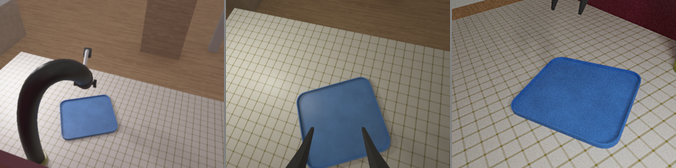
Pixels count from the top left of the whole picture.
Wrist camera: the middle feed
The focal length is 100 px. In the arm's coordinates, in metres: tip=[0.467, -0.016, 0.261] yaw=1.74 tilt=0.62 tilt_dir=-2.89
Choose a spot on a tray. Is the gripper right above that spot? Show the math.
Tray: at (341, 122)
Where the gripper would land if lowered straight down: (341, 116)
Offset right in the picture ≈ 0.000 m
Offset up in the picture ≈ -0.018 m
Picture right, in the arm's axes = (cos(yaw), sin(yaw)) = (cos(1.74), sin(1.74)) = (-0.168, 0.986)
Picture up, in the arm's axes = (-sin(yaw), cos(yaw)) = (-0.986, -0.168)
Move = offset right * picture right + offset up * picture up = 0.000 * (-0.168, 0.986) + (-0.018) * (-0.986, -0.168) = (0.018, 0.003) m
Goal = tip + move = (0.467, -0.016) + (0.018, 0.003) = (0.485, -0.013) m
Length of the move = sqrt(0.018^2 + 0.003^2) = 0.018 m
Lined up (within 0.02 m)? 0.018 < 0.02, so yes
